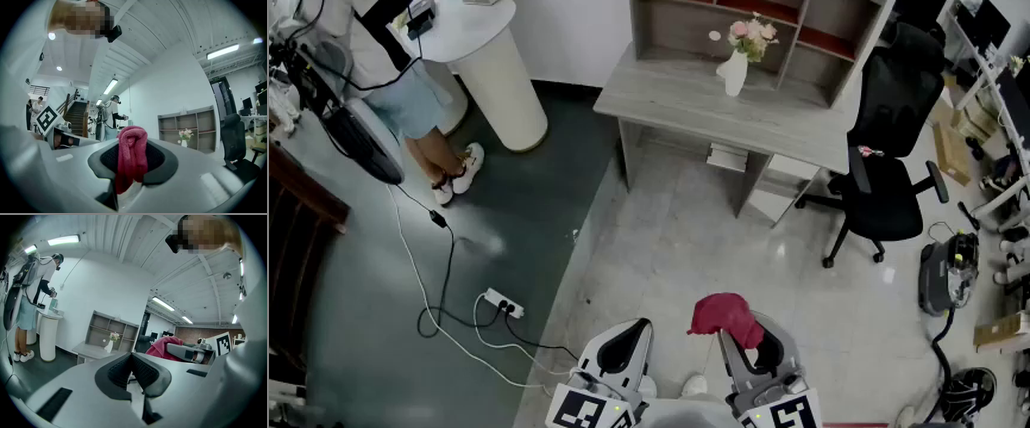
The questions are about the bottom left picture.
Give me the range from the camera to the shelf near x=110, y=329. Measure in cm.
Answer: 118.1 centimeters or so.
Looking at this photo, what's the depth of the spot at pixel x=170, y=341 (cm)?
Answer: That's 15.9 centimeters.
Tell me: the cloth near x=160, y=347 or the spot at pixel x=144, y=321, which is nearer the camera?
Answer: The cloth near x=160, y=347 is closest.
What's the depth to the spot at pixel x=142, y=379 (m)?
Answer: The camera is 0.070 meters from the spot at pixel x=142, y=379.
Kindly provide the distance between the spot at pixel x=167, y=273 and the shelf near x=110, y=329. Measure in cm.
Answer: Best guess: 217.3 centimeters.
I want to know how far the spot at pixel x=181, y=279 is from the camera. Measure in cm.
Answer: Approximately 145.4 centimeters.
